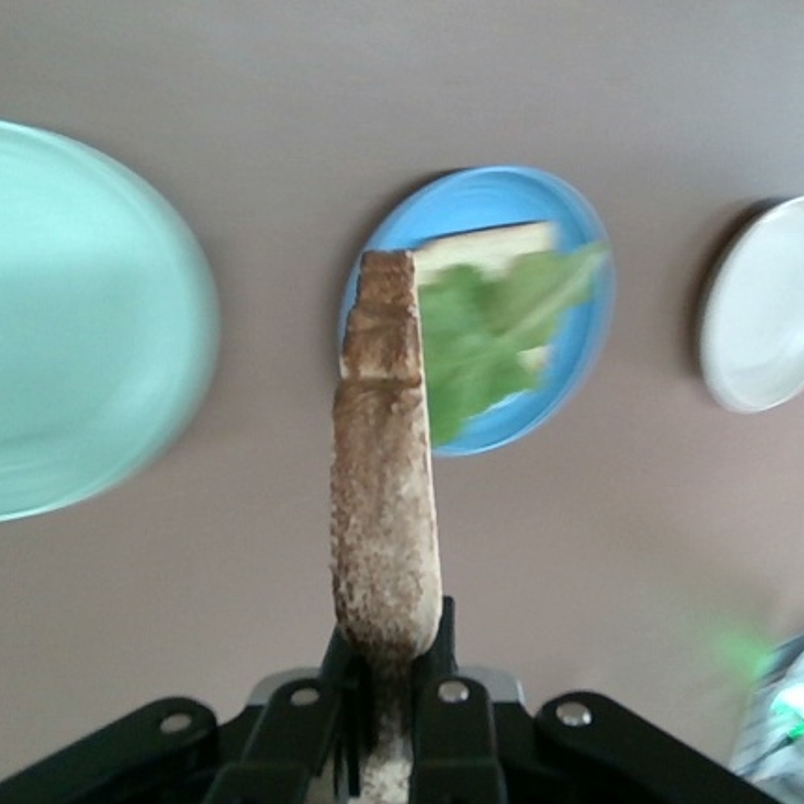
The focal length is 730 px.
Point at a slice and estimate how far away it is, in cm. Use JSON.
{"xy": [387, 487], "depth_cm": 12.8}
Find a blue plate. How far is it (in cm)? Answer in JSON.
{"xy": [586, 332], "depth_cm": 54.0}
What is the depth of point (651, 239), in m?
0.571
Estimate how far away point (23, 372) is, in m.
0.370
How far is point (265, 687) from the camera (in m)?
0.127
